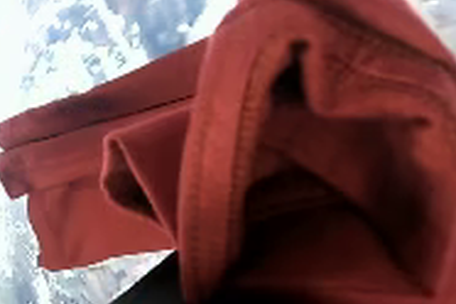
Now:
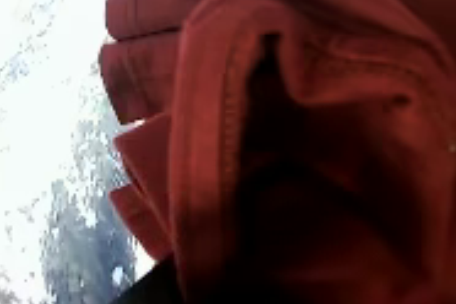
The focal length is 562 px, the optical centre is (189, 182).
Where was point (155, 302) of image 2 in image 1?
on the gripper
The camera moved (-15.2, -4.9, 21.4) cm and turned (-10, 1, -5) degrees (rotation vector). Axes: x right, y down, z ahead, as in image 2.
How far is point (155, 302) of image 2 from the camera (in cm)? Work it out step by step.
Same point in image 1: it moves with the camera, so can't triangulate
Estimated depth ≈ 12.2 cm
